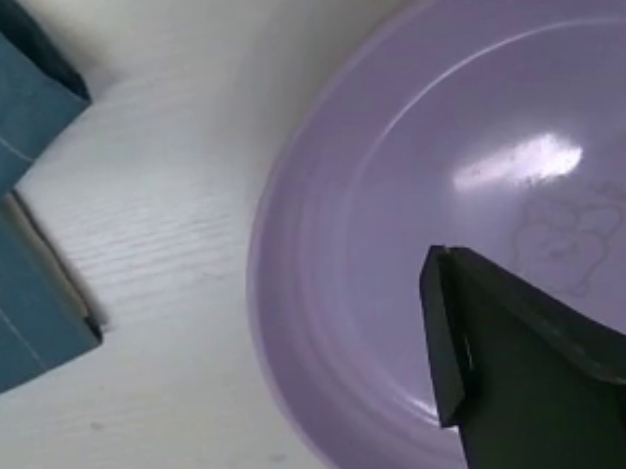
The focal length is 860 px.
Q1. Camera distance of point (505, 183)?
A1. approximately 262 mm

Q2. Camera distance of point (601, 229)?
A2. approximately 272 mm

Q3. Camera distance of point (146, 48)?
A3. approximately 234 mm

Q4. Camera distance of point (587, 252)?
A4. approximately 276 mm

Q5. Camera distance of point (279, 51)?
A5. approximately 238 mm

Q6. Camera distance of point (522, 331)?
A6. approximately 112 mm

